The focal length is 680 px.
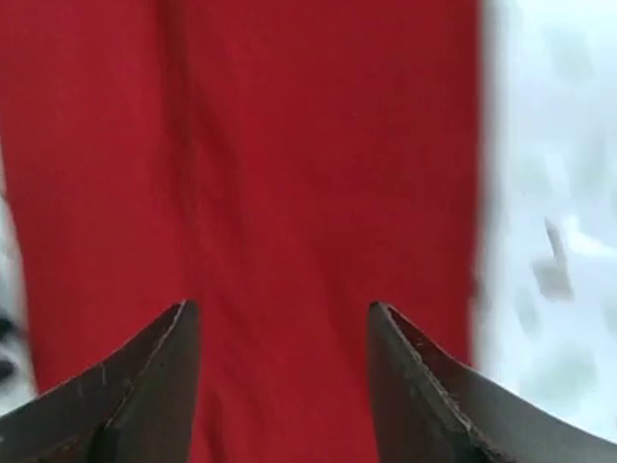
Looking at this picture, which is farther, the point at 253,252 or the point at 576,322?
the point at 253,252

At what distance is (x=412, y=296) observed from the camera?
239 mm

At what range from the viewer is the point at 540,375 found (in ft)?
0.736

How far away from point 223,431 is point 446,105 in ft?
0.592

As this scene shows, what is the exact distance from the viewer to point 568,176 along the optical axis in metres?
0.203

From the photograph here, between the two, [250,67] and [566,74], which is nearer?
[566,74]

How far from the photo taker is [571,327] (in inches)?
8.44

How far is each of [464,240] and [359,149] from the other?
0.046 m

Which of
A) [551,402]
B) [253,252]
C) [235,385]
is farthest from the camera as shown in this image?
[235,385]

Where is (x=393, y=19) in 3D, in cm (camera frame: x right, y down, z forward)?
(2.7, -6.6, 21.2)

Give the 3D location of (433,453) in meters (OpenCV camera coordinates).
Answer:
(0.015, 0.027, 0.080)

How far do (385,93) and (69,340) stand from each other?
0.721 feet

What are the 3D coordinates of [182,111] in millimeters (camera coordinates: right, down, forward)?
(-50, -47, 264)

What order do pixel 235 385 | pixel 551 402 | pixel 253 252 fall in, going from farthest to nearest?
1. pixel 235 385
2. pixel 253 252
3. pixel 551 402

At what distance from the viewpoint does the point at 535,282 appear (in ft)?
0.712

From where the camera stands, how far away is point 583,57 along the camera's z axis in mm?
192

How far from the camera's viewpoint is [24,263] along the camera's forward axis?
0.351 metres

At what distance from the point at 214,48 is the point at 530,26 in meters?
0.111

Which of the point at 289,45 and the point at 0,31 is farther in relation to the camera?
the point at 0,31

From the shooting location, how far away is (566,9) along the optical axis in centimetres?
19.1

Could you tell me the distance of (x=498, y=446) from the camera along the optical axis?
71 millimetres

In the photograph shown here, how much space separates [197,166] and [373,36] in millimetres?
92

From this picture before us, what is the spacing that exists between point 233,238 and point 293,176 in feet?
0.134
